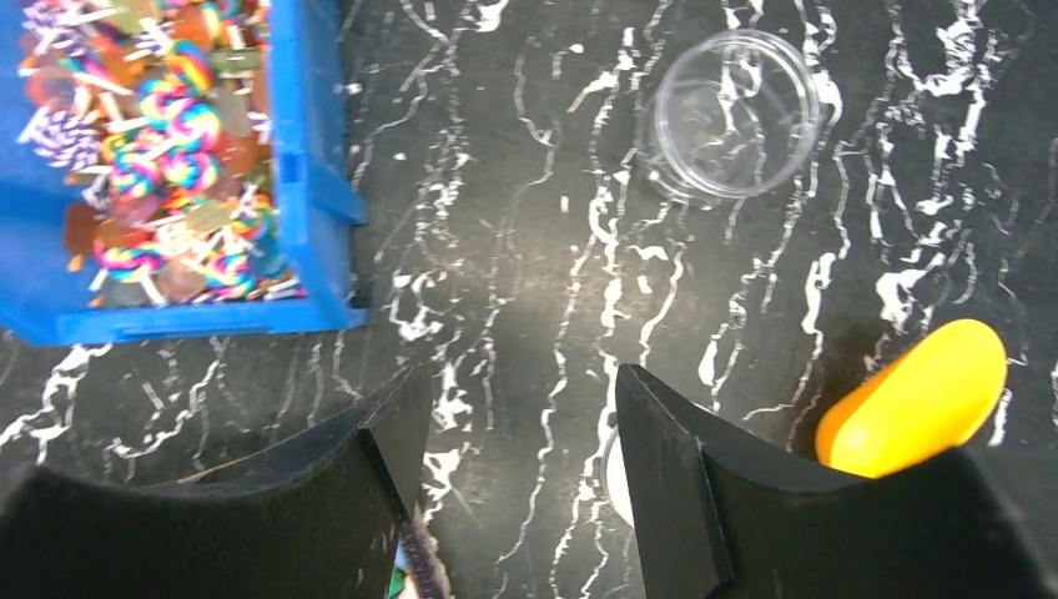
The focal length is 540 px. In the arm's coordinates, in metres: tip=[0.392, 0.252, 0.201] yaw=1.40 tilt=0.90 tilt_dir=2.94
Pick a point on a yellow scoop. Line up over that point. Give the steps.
Yellow scoop: pixel (916, 411)
Spot straight below the gripper: (513, 344)
Error right in the image ≈ 0.225 m
Error up in the image ≈ -0.038 m
Image right, in the arm's axes = (cos(yaw), sin(yaw)) = (cos(1.40), sin(1.40)) = (0.170, 0.985)
Image up, in the arm's axes = (-sin(yaw), cos(yaw)) = (-0.985, 0.170)
Move = error right × image right + error up × image up = 0.225 × (0.170, 0.985) + (-0.038) × (-0.985, 0.170) = (0.076, 0.215) m
Goal = tip + move = (0.392, 0.252) + (0.076, 0.215) = (0.468, 0.467) m
Distance to move = √(0.076² + 0.215²) = 0.228 m
Already lined up (within 0.02 m)? 0.228 ≥ 0.02, so no
